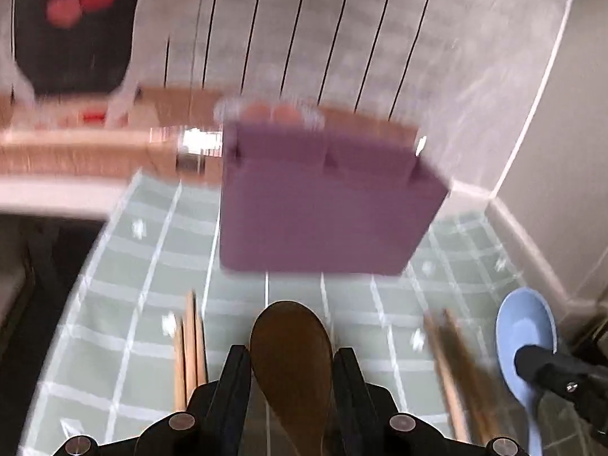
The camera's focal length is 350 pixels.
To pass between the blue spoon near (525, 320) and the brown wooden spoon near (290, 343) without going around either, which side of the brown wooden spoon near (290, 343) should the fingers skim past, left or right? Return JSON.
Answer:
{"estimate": "right"}
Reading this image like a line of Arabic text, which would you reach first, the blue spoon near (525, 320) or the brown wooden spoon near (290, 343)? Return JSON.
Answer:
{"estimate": "the blue spoon"}
